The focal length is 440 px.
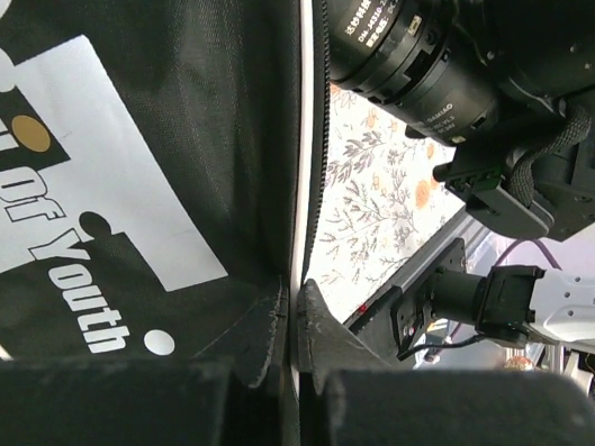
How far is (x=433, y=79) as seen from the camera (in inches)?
7.14

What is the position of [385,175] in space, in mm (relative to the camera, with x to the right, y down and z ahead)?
(92, -50, 464)

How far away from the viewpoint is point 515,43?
15.6 centimetres

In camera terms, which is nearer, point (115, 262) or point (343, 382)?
point (343, 382)

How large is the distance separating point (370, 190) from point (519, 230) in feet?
0.735

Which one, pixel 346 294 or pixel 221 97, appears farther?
pixel 346 294

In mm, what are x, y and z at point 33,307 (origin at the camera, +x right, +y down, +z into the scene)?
(-111, 35, 181)

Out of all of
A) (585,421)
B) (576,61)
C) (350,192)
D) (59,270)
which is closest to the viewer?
(585,421)

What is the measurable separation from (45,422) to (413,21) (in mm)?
177

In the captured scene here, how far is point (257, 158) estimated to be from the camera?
0.136 metres

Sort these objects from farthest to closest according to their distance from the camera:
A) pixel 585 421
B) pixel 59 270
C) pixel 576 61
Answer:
pixel 59 270 > pixel 576 61 > pixel 585 421

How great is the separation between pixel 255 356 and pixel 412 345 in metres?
0.497

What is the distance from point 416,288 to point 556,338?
0.153 meters

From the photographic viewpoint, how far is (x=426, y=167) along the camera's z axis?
536mm

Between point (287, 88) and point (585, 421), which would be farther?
point (287, 88)

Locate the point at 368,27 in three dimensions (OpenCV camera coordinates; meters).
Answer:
(0.027, -0.074, 0.166)

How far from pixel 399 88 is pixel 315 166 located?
0.083 meters

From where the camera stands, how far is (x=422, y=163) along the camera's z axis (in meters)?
0.524

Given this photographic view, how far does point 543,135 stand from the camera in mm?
190

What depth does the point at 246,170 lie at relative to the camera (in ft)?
0.456

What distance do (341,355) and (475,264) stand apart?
26.23 inches

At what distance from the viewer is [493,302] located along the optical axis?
49.2 cm

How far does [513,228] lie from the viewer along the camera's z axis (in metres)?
0.228
